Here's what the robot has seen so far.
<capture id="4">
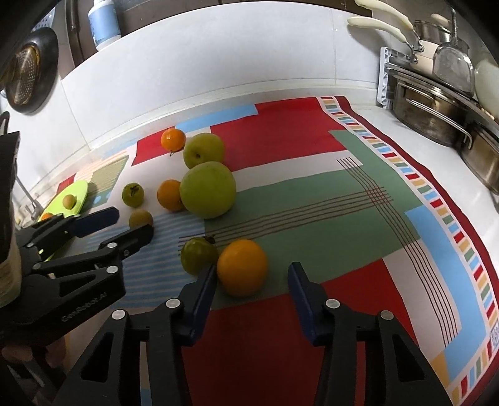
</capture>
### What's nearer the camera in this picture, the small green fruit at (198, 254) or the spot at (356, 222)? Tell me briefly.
The small green fruit at (198, 254), it seems.

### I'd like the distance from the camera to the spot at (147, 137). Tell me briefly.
Roughly 12.7 inches.

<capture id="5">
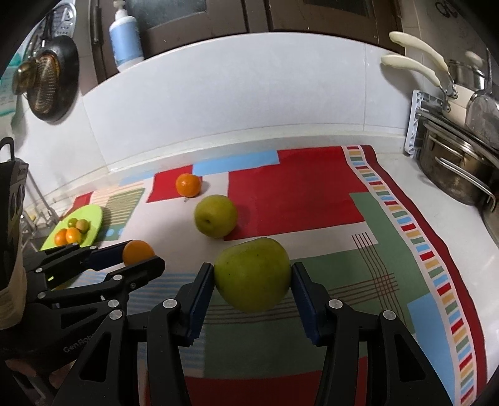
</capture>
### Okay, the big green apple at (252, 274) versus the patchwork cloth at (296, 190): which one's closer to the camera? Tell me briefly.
The big green apple is closest.

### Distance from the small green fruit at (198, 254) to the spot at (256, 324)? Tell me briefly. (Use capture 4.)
roughly 2.4 inches

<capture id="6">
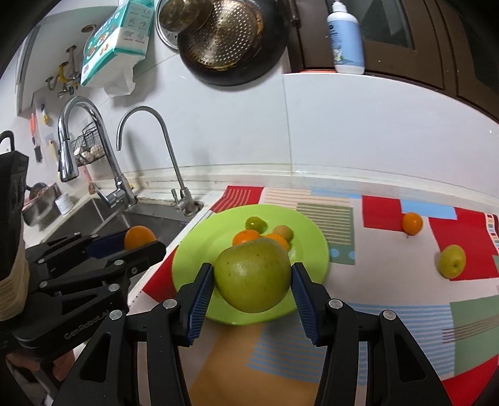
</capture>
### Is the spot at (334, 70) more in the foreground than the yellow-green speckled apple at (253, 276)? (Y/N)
N

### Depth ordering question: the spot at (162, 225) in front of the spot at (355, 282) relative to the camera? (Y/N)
N

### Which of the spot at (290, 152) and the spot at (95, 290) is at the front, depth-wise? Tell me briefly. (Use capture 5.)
The nearer one is the spot at (95, 290).

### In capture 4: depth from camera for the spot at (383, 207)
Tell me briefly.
It's about 6.2 inches away.

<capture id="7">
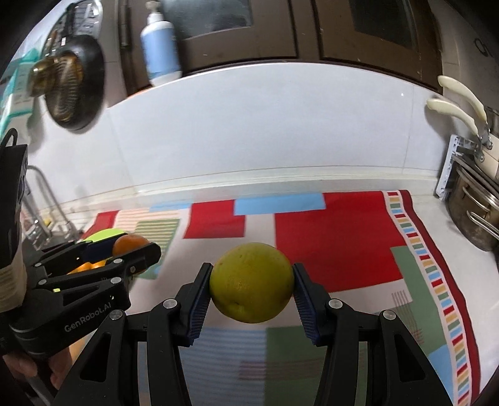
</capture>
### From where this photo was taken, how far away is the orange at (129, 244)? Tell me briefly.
It's about 5.7 inches away.

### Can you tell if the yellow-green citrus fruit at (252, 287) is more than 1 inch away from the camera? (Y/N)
Y

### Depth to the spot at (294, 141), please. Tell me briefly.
Maybe 12.2 inches.

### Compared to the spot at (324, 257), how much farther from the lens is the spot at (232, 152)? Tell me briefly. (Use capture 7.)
My estimate is 3.1 inches.

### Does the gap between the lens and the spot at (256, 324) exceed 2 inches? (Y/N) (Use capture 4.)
Y

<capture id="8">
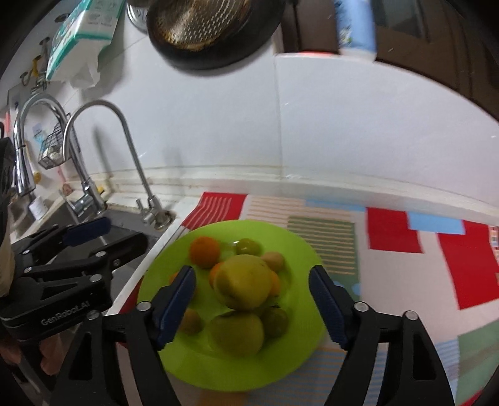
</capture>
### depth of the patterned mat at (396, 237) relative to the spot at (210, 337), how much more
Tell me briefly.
It's 3.9 inches deeper.

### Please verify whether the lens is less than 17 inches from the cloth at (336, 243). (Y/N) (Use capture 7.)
Y

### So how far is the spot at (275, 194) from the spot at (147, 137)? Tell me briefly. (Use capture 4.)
Around 11.9 inches.

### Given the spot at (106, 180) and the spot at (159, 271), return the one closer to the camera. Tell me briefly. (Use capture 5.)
The spot at (159, 271) sits closer.

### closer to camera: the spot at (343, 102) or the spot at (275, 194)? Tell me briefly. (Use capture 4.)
That's the spot at (275, 194).

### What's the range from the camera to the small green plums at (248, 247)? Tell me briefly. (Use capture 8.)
9.7 inches, roughly.

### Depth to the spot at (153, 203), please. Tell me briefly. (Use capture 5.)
Approximately 11.9 inches.

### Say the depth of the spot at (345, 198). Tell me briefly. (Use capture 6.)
It's roughly 13.6 inches from the lens.

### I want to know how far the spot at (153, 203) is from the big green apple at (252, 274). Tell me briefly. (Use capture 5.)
~10.7 inches

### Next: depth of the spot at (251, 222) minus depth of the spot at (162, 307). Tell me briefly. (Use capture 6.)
That's about 9.3 inches.

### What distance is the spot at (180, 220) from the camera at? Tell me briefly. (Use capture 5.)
That's 10.3 inches.

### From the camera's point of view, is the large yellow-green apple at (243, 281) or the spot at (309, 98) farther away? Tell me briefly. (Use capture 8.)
I think the spot at (309, 98).

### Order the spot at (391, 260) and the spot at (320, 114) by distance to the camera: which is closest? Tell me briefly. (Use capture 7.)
The spot at (391, 260) is nearer.

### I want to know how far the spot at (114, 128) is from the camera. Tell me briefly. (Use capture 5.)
The camera is 11.9 inches from the spot at (114, 128).

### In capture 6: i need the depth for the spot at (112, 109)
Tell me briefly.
Around 17.9 inches.

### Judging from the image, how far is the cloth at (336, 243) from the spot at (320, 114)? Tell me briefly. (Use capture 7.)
It comes to 8.3 inches.

